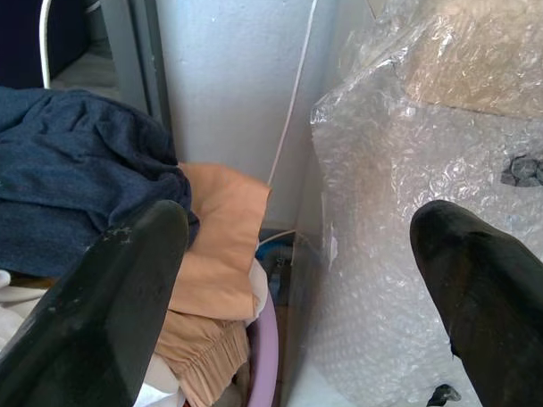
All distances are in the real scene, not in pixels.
The estimated distance from the spot at [236, 295] to the spot at [516, 128] is 19.2 centimetres.
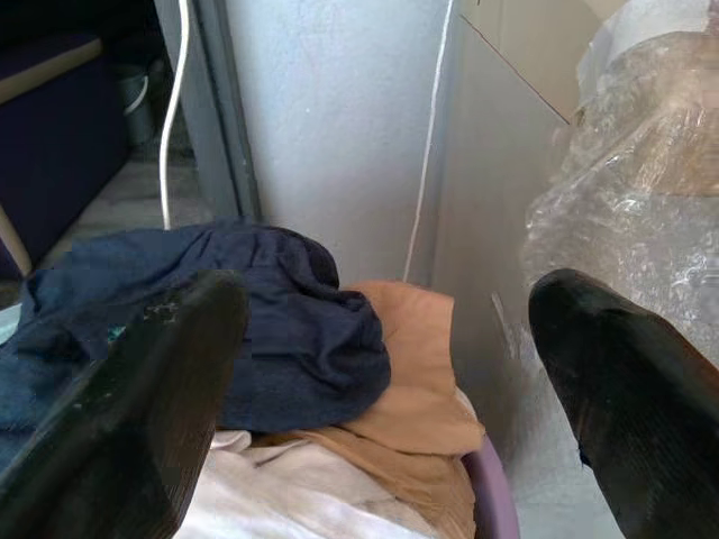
The estimated distance from the spot at [296, 445] to the spot at [667, 52] is 26.3 centimetres.
